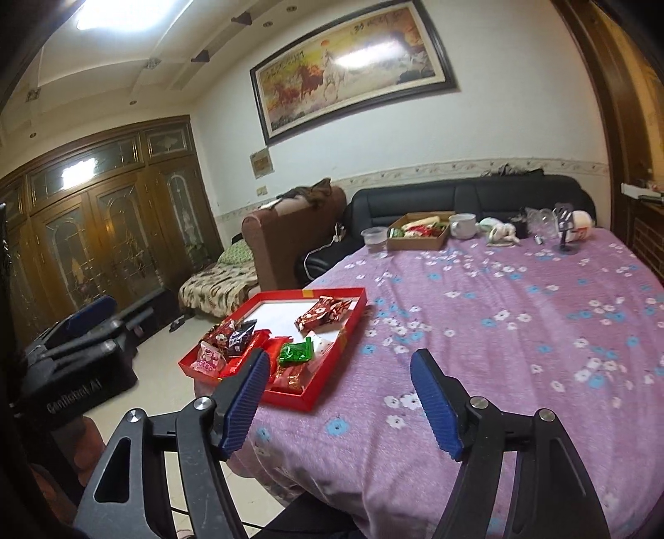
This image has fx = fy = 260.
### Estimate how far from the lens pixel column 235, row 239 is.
2.98 meters.

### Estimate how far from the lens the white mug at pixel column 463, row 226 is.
0.68 meters.

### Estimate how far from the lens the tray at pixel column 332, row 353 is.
0.33 meters.

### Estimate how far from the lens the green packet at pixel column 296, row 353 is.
0.33 meters.

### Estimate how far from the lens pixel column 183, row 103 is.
2.42 meters.

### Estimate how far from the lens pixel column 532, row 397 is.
0.20 meters.

